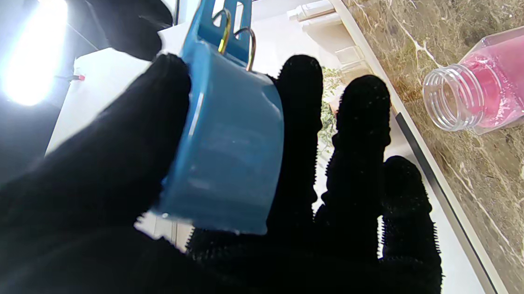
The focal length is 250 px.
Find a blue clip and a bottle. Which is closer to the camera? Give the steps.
Blue clip: pixel (225, 136), depth ~ 7.2 cm
Bottle: pixel (490, 87), depth ~ 16.5 cm
Comparison: 7.2 < 16.5
Closer: blue clip
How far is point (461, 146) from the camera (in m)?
0.406
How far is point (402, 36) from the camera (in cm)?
49.0
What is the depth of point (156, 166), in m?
0.065
